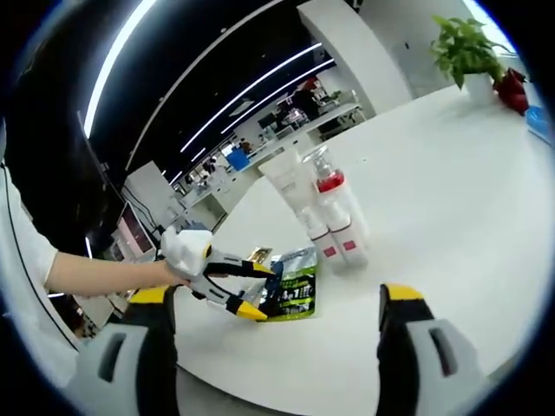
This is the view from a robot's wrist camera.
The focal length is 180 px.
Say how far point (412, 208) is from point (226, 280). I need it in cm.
Roughly 44.1cm
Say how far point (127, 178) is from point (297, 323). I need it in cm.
Roughly 508.6cm
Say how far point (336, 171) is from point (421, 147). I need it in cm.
Roughly 35.5cm
